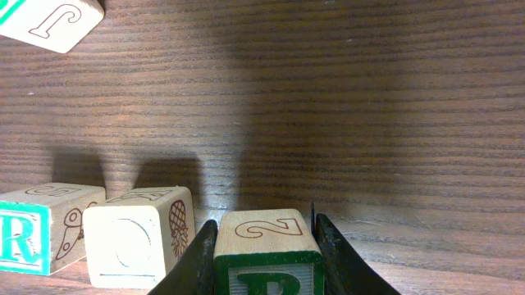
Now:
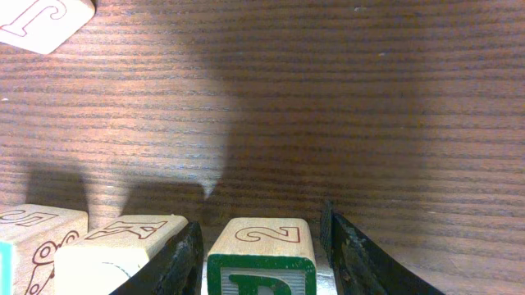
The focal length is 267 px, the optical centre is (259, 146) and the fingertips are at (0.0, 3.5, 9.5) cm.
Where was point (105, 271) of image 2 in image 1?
[124, 227]
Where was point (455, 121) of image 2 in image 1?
[414, 95]
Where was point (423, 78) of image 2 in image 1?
[385, 59]
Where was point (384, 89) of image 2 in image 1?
[353, 70]
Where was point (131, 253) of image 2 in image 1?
[144, 210]
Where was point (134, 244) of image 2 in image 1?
[146, 204]
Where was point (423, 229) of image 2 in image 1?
[390, 189]
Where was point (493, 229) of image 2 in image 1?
[449, 186]
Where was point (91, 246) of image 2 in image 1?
[111, 206]
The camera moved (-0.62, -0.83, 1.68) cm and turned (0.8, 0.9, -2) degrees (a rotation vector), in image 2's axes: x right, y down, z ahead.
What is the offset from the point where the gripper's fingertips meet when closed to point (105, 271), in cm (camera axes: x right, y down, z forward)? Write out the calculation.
Same point in image 1: (124, 227)
Lens distortion: small
Without the rotation = (124, 227) rotated by (-0.8, -0.9, 2) degrees = (115, 227)
Shift in y = 227 - 271 = -44 px
Pixels from centre = 227 - 146 = 81 px
Depth = (focal length * move down - pixels from centre * move ahead) / shift = (267 * (-0.83) - 81 * 1.68) / (-44) = (-221.61 - 136.08) / (-44) = -357.69 / (-44) = 8.1 cm
Right of the camera = (x - centre x) * depth / focal length = (105 - 259) * 8.1 / 267 = -4.7 cm
Down from the camera = (y - centre y) * depth / focal length = (271 - 146) * 8.1 / 267 = 3.8 cm
Offset = (right, down, depth) - fingertips = (-4.7, 3.8, 8.1) - (0.0, 3.5, 9.5) = (-4.7, 0.3, -1.4) cm
Between the fingers? maybe
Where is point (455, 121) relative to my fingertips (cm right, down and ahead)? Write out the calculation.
Same point in image 1: (414, 95)
Lens distortion: small
Without the rotation = (414, 95) rotated by (-0.8, -0.9, 2) degrees = (410, 105)
Shift in x = 410 - 455 = -45 px
Pixels from centre = 410 - 259 = 151 px
Depth = (focal length * move right - pixels from centre * move ahead) / shift = (267 * (-0.62) - 151 * 1.68) / (-45) = (-165.54 - 253.68) / (-45) = -419.22 / (-45) = 9.3 cm
Right of the camera = (x - centre x) * depth / focal length = (455 - 259) * 9.3 / 267 = 6.8 cm
Down from the camera = (y - centre y) * depth / focal length = (121 - 146) * 9.3 / 267 = -0.9 cm
Offset = (right, down, depth) - fingertips = (6.8, -0.9, 9.3) - (0.0, 3.5, 9.5) = (6.8, -4.4, -0.2) cm
Between the fingers? no
